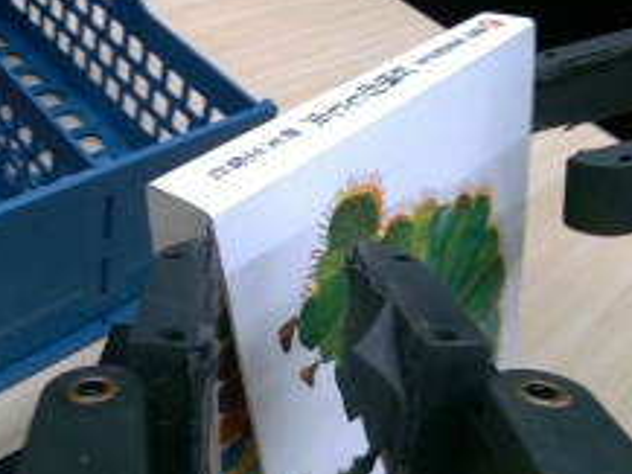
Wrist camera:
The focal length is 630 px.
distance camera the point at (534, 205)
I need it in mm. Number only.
438

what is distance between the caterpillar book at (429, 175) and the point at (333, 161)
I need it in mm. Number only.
38

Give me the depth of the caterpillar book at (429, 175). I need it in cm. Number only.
15.9

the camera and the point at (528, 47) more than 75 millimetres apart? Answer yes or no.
Yes.

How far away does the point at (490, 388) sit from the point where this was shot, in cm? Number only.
7.3

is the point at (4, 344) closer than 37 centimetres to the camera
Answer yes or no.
Yes.

